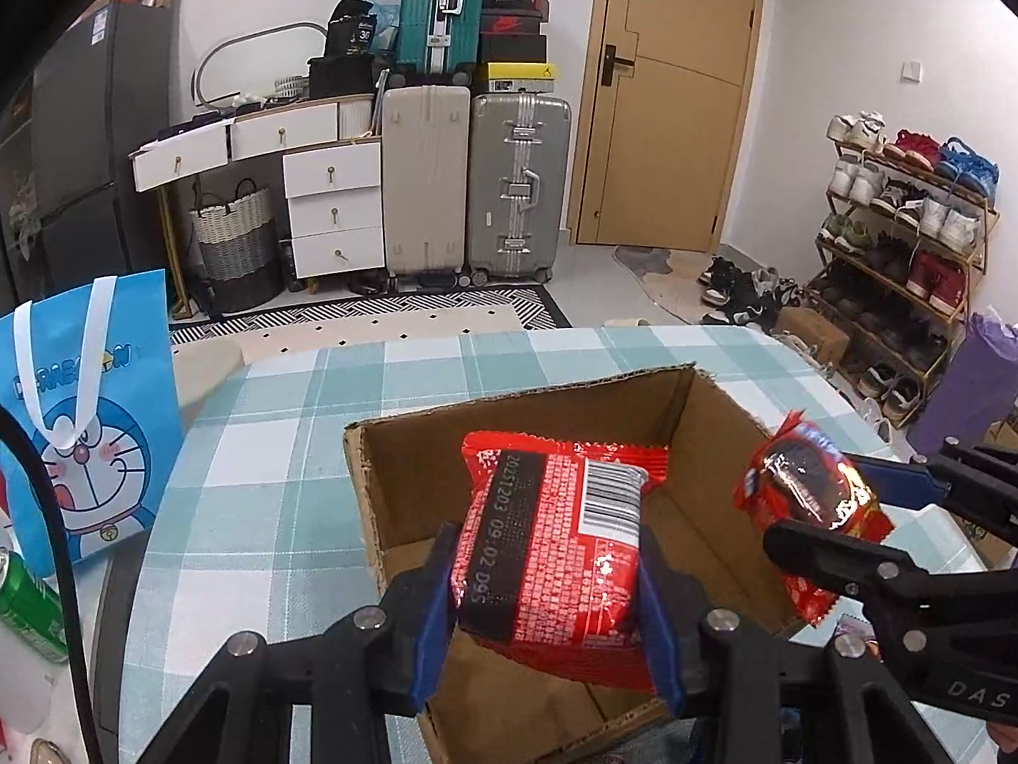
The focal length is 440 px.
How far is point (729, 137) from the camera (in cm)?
233.3
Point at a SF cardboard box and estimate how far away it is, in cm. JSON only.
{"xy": [497, 723], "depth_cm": 21.7}
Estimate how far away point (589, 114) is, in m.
2.08
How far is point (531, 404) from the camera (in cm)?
27.9
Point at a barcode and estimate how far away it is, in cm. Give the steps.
Position in the image: (609, 507)
Endpoints: (582, 500), (638, 507)
Size in pixels = sqrt((638 - 582)^2 + (507 - 500)^2) = 56 px
Actual size ≈ 1.6 cm
Distance = focal length * actual size / size in pixels = 440 * 1.6 / 56 = 12.6 cm
